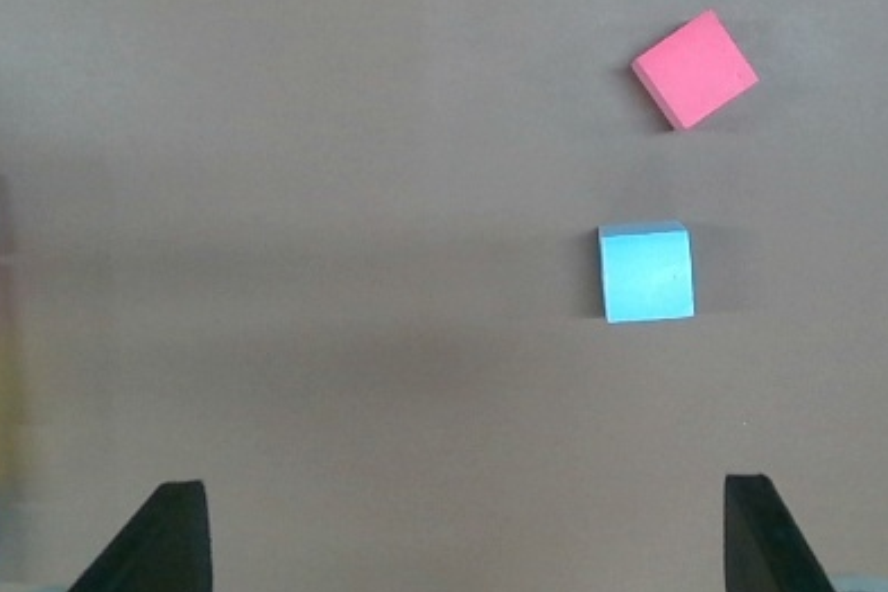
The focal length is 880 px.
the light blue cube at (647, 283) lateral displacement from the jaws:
right by 9.8 cm
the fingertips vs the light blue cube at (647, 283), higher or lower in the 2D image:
lower
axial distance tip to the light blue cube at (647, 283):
42.8 cm
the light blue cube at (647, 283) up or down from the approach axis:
down
